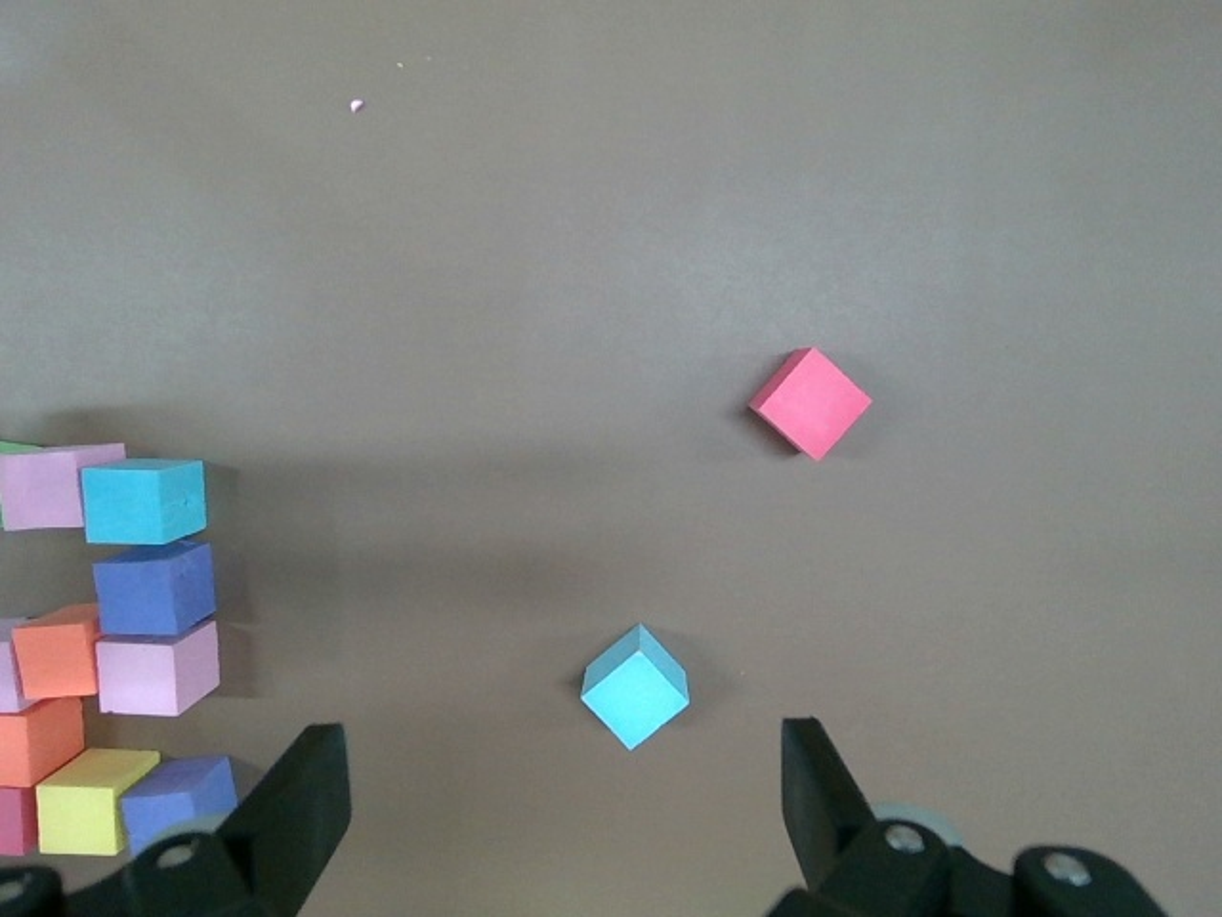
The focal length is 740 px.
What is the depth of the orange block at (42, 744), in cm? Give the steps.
True size ≈ 6.5 cm
Endpoints: (42, 702), (42, 778)
Apparent size = 778 - 702 = 76 px
Distance from the camera = focal length · true size / apparent size = 740 · 6.5 / 76 = 63.3 cm
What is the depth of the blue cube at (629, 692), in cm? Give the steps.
True size ≈ 7.4 cm
Endpoints: (600, 718), (671, 656)
Apparent size = √((671 - 600)² + (718 - 656)²) = 94 px
Distance from the camera = focal length · true size / apparent size = 740 · 7.4 / 94 = 58.3 cm
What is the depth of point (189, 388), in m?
0.608
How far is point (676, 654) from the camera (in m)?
0.623
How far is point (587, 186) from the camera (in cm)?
57.6
